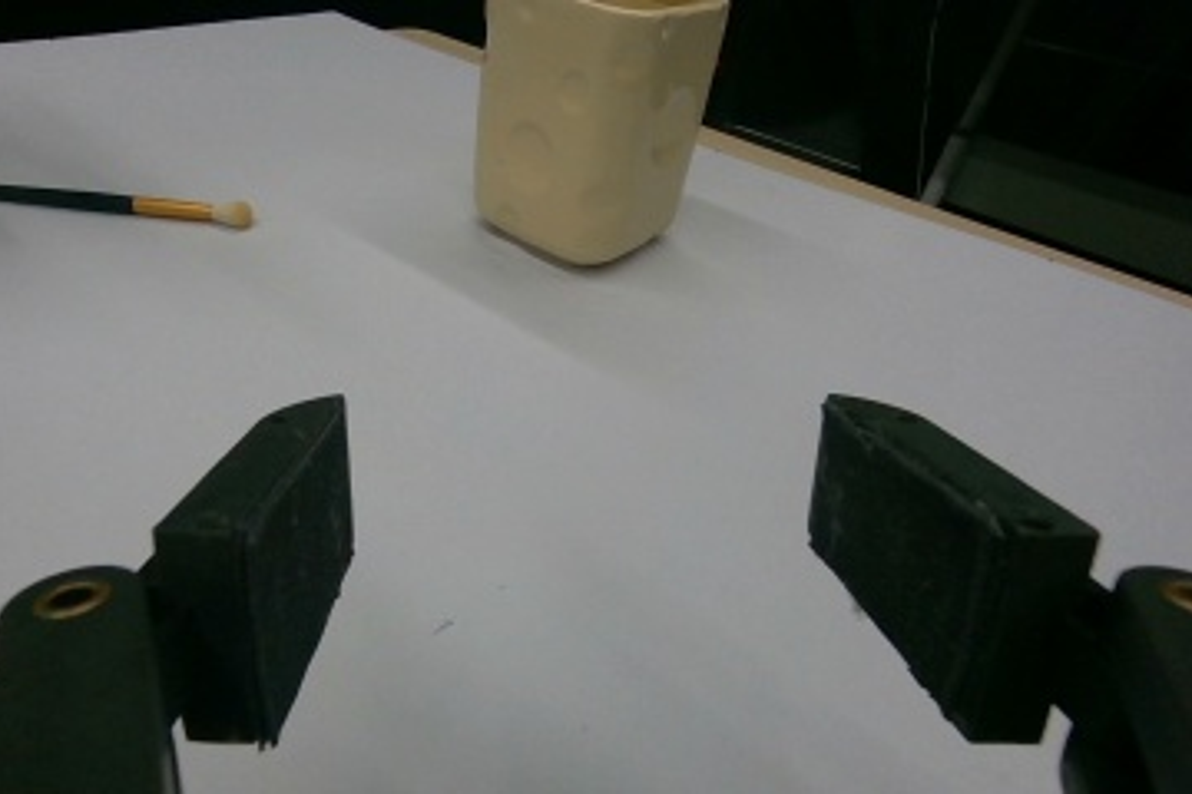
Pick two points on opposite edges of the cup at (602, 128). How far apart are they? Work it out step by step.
Real span ~ 9.6 cm
Edges: (478, 120), (696, 135)
Span in the image = sqrt((696 - 478)**2 + (135 - 120)**2) = 219 px
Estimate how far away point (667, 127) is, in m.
0.30
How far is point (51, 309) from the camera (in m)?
0.27
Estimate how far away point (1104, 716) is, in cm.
6.4
